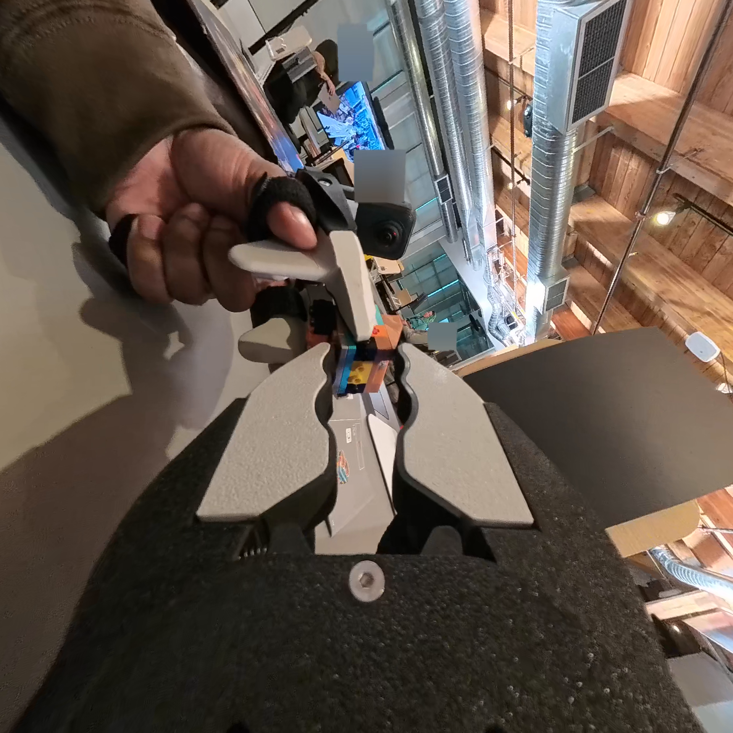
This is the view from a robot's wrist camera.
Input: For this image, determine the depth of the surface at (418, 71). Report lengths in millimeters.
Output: 4876
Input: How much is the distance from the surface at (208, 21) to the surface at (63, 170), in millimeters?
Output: 330
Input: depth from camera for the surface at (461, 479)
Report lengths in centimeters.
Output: 7.1
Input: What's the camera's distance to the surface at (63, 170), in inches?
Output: 7.2
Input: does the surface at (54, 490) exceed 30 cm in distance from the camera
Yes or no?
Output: no
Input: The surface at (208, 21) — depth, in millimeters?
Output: 356
